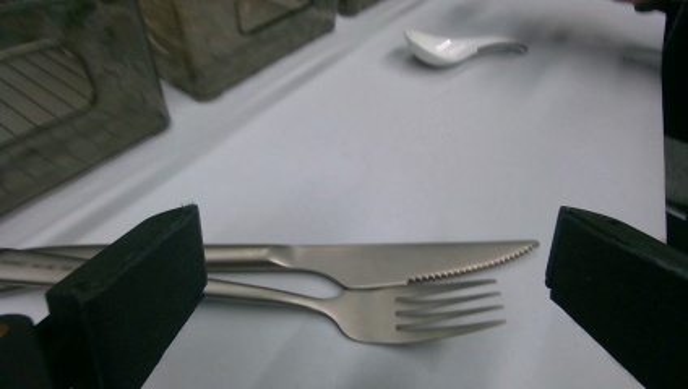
* **sensor-to-spot at pixel (294, 98) distance (millimetres):** 237
* **distance from camera to the spot at pixel (589, 324) (millimetres):** 76
* **deeper of the spot at pixel (508, 329) and the spot at pixel (651, 234):** spot at pixel (651, 234)
